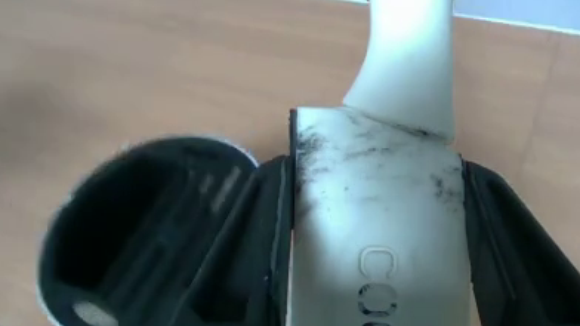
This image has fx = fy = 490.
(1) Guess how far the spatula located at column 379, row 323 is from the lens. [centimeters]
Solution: 10.7cm.
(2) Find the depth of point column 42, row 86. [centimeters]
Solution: 80.8cm.
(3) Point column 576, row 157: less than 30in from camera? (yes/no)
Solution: Yes.
